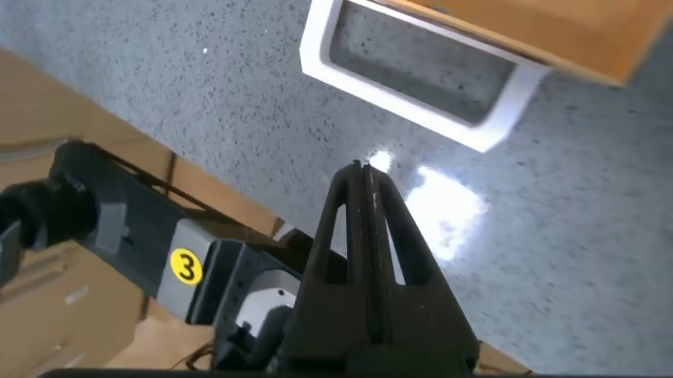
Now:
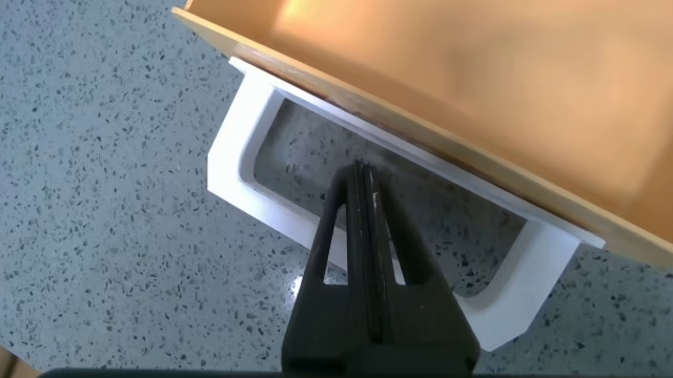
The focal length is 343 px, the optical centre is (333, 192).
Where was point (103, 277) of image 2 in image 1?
[228, 110]
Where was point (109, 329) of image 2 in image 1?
[236, 142]
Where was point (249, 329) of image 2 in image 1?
[318, 139]
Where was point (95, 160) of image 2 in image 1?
[212, 30]
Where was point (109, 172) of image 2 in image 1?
[222, 38]
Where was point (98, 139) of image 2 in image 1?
[212, 14]
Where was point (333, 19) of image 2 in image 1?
out of view
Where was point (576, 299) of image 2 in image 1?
[539, 110]
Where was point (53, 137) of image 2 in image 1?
[183, 15]
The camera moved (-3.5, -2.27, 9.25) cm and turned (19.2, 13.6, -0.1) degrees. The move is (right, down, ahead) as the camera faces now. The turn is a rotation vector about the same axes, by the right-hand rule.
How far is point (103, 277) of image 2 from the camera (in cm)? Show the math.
Match in image 1: (228, 110)
Lens distortion: small
Without the rotation = (228, 110) rotated by (-19.2, -13.6, 0.1) degrees = (133, 224)
Parallax in y = 224 - 277 = -53 px
Pixels from centre = 224 - 192 = 32 px
Depth = (focal length × move down - pixels from centre × move ahead) / parallax = (343 × (-2.27) - 32 × 9.25) / (-53) = (-778.61 - 296) / (-53) = -1074.61 / (-53) = 20.3 cm
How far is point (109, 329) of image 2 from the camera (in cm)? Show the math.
Match in image 1: (236, 142)
Lens distortion: small
Without the rotation = (236, 142) rotated by (-19.2, -13.6, 0.1) degrees = (138, 259)
Parallax in y = 259 - 329 = -70 px
Pixels from centre = 259 - 192 = 67 px
Depth = (focal length × move down - pixels from centre × move ahead) / parallax = (343 × (-2.27) - 67 × 9.25) / (-70) = (-778.61 - 619.75) / (-70) = -1398.36 / (-70) = 20.0 cm
